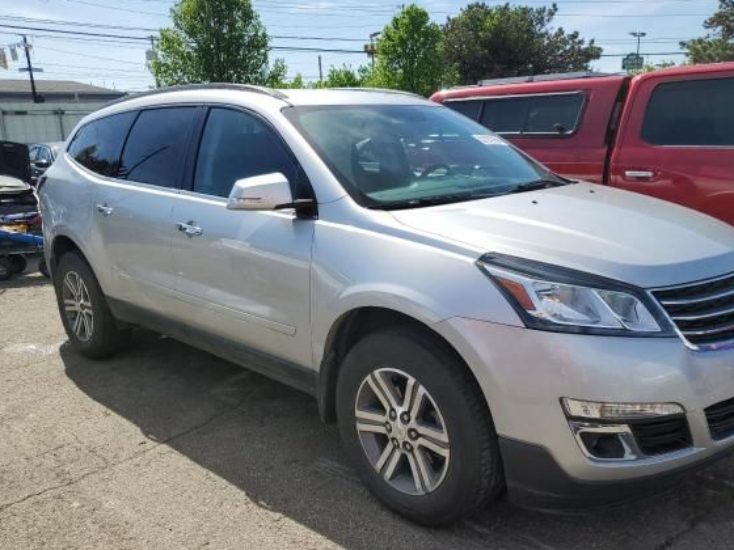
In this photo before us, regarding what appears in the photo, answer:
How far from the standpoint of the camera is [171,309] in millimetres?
4041

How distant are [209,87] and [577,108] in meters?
3.69

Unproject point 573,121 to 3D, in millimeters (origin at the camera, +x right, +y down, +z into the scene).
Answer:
(1890, -1408, 6347)

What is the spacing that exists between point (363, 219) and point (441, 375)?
0.76m

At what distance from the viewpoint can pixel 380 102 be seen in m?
3.87

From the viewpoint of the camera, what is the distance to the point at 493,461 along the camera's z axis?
99.6 inches

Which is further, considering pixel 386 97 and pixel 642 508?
pixel 386 97

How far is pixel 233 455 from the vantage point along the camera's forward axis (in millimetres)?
3567

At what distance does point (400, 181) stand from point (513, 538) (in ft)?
5.36

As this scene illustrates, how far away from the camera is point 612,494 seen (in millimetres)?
2361

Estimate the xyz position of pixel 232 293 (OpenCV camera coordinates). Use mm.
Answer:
(-671, 96, 3486)

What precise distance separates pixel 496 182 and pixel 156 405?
8.01 ft

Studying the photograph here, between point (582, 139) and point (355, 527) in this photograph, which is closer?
point (355, 527)

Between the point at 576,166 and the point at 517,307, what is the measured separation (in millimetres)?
4225

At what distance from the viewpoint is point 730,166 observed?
520 centimetres

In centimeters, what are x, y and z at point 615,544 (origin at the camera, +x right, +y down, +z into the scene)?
(96, 104, 264)

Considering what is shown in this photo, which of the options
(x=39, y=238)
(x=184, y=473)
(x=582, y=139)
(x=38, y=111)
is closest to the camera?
(x=184, y=473)

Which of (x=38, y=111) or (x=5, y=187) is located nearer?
(x=5, y=187)

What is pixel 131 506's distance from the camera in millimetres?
3111

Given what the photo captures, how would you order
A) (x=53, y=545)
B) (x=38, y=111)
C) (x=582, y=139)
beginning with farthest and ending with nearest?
(x=38, y=111) > (x=582, y=139) > (x=53, y=545)

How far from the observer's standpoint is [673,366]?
2276 mm

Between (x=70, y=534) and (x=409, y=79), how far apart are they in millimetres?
29503

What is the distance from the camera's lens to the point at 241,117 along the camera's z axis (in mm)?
3647
